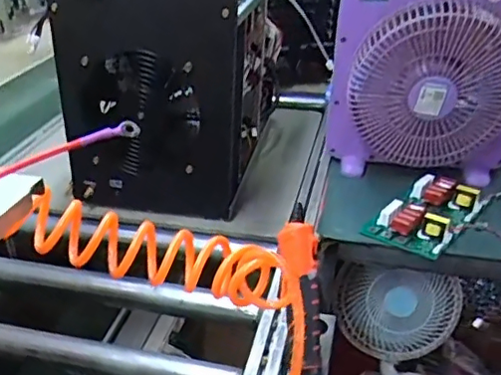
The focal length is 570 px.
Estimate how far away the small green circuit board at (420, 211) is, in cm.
86.5
